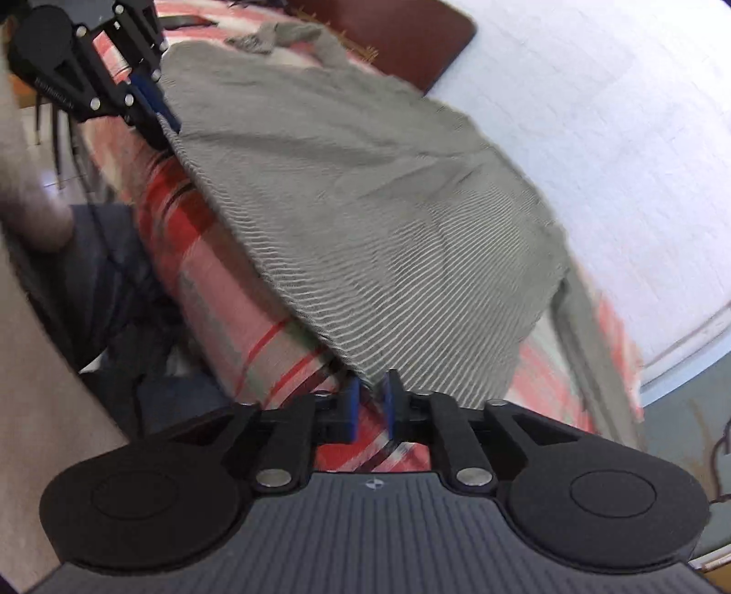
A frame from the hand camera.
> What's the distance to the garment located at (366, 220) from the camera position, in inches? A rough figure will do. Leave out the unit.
11
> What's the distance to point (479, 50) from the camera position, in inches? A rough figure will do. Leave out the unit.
22
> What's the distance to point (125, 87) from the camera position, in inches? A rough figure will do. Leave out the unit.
6
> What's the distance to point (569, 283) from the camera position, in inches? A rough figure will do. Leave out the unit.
17
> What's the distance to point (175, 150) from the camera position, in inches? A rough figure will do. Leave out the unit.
8
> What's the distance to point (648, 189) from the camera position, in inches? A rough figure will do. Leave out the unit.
19
